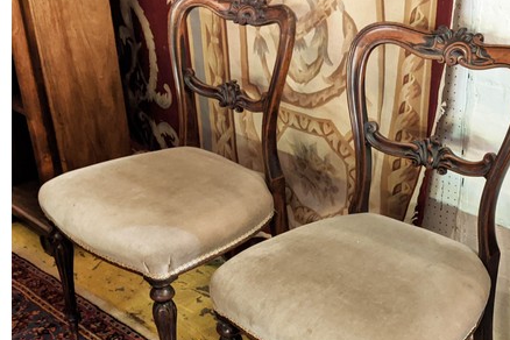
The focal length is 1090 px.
1. How far does the camera sit from the carved scrollwork detail at 429,154?
2.15 meters
2. How far are the carved scrollwork detail at 429,154 and the velvet seat cushion at 356,297 from each other?
0.36 meters
3. how far away is the point at 150,217 from the camera in this shot
2.26 meters
4. From the camera's viewpoint, is the velvet seat cushion at 356,297 closer in than the point at 210,185?
yes
5. distance camera the point at 303,37
2.51 meters
6. Under 1 meter from the camera, the point at 297,80?
no
7. how far is it the point at 210,185 to the point at 150,217
0.18 meters
8. How far does the point at 303,37 sit from the point at 297,80?
0.11 meters
